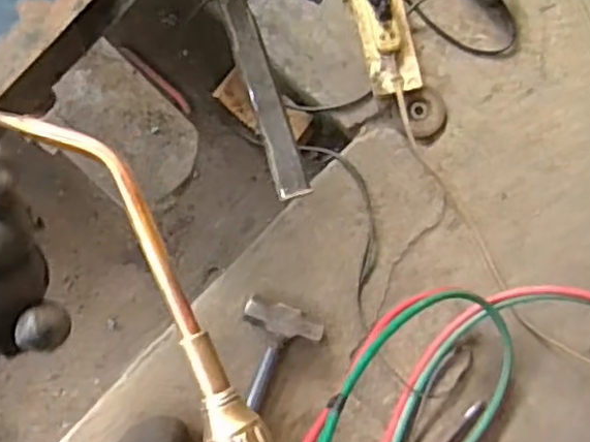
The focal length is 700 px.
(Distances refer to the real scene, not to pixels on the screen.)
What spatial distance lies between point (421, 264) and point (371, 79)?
322 mm

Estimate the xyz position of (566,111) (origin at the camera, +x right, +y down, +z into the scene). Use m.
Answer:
(0.477, -0.192, 1.210)

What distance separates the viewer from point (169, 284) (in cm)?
28.1

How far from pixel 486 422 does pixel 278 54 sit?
28.18 inches

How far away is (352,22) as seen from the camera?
3.814 feet

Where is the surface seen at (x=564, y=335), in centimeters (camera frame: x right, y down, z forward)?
(48.8, 20.7, 122.8)

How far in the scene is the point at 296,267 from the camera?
1141 millimetres

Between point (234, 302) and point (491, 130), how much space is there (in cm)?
52.5

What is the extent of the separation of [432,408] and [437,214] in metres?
0.332

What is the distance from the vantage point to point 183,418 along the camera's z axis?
1122 millimetres

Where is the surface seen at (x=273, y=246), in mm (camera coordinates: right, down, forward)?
(-33, 42, 1136)

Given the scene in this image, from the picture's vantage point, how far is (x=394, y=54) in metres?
1.140

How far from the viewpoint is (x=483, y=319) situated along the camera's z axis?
114.0 cm

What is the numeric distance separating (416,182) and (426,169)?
2.6cm

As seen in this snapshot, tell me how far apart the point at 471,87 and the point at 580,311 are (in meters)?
0.455

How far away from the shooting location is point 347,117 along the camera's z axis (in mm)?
1178

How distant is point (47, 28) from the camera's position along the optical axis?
0.412m

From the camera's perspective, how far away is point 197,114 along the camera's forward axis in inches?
48.69
